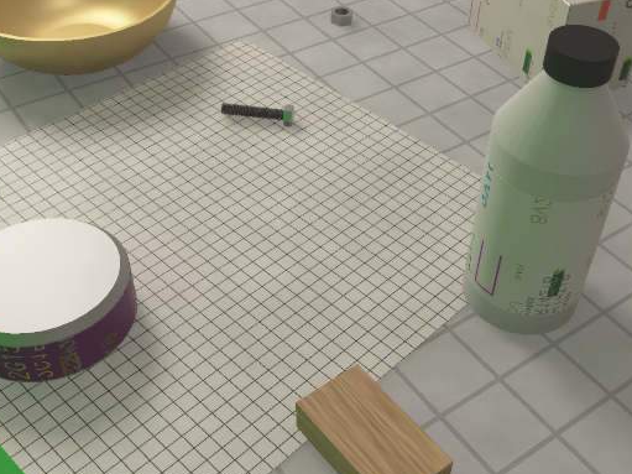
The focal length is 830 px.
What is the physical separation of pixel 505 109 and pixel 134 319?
0.694ft

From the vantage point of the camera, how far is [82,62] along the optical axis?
0.559m

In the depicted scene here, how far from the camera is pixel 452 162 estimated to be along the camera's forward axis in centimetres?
53.4

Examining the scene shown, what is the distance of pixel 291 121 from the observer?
0.554m

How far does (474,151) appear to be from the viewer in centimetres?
54.4

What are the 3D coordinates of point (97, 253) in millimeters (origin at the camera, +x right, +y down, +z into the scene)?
(-108, 8, 421)

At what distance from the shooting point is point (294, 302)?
0.445m

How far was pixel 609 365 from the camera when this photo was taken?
416 millimetres

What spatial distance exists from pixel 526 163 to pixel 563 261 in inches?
2.38

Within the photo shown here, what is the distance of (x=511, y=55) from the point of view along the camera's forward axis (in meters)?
0.614

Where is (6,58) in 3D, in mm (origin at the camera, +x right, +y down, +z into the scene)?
(-204, -118, 566)

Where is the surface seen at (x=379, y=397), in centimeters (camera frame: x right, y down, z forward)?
(2.9, 7.3, 37.8)

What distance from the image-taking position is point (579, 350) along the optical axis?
0.423m

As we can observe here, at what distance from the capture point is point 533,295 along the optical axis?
0.409 metres

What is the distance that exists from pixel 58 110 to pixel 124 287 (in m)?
0.210

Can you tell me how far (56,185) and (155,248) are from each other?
0.085 meters
